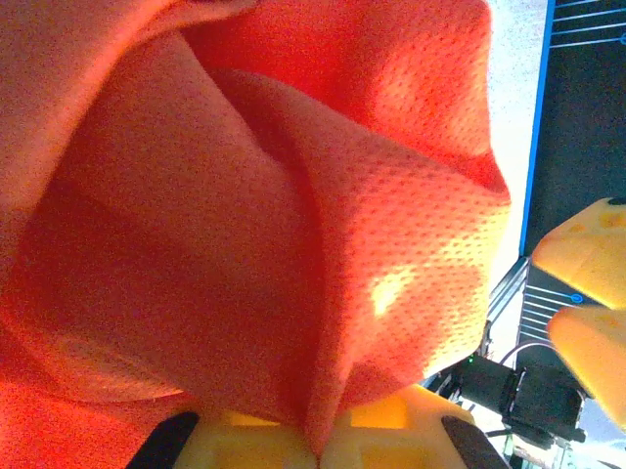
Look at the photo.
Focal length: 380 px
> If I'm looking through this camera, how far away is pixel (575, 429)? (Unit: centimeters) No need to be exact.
40 centimeters
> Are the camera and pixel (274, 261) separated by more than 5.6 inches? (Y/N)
N
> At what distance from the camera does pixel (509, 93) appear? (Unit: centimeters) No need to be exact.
48 centimeters
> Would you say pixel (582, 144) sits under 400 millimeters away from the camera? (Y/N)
N
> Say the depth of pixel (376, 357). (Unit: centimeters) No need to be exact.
7 centimeters
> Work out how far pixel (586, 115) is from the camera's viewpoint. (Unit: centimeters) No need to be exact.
59 centimeters
